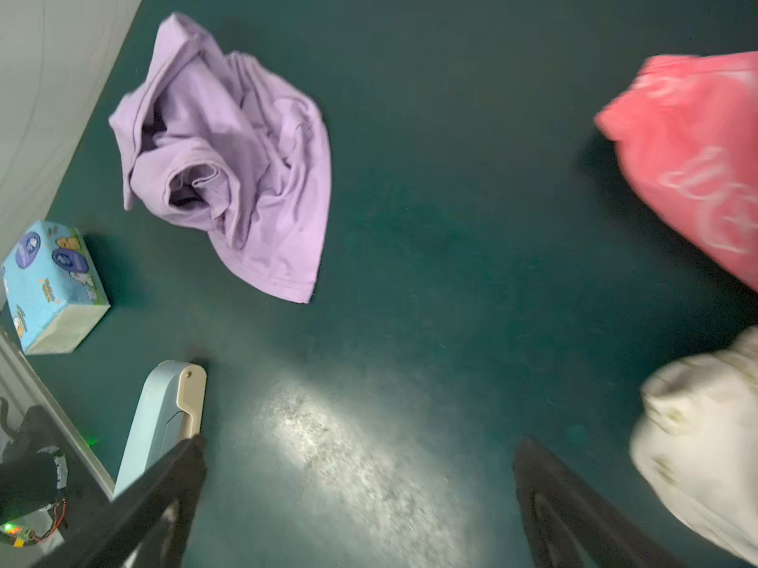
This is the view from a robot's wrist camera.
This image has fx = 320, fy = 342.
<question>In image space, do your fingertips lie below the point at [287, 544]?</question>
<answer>No.</answer>
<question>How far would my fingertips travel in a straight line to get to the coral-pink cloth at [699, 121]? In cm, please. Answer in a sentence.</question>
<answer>The coral-pink cloth at [699, 121] is located 29.3 cm from the end effector's fingertips.</answer>
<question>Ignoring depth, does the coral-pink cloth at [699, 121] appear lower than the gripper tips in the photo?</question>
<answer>No.</answer>
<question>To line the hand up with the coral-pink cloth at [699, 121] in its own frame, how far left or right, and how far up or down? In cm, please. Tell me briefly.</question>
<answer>The gripper should go 23.2 cm right and 7.9 cm up.</answer>
